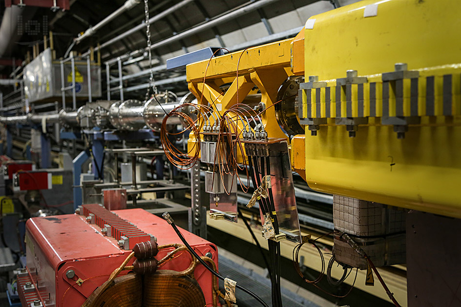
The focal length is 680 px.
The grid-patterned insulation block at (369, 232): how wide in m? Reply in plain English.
Somewhere near 0.29m.
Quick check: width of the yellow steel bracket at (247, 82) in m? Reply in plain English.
Looks like 0.37m.
